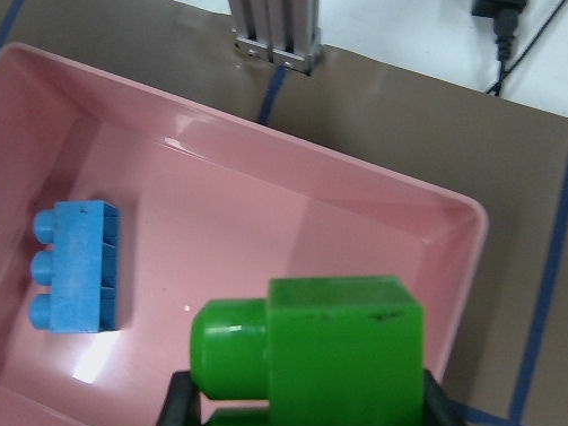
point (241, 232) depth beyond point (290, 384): 28 centimetres
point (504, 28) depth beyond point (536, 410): 11 centimetres
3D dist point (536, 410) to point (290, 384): 32 centimetres
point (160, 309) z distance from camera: 40 centimetres
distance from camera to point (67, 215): 38 centimetres
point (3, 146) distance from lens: 36 centimetres
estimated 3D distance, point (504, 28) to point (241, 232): 31 centimetres
